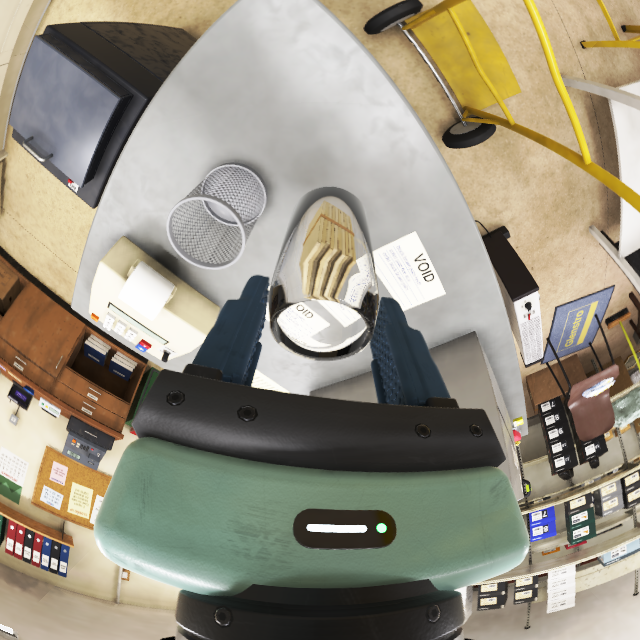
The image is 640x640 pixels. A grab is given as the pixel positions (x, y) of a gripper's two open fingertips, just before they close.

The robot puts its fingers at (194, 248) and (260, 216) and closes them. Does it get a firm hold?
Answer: Yes

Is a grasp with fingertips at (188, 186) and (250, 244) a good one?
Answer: Yes

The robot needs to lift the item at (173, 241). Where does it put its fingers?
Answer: [[180, 196], [250, 244]]

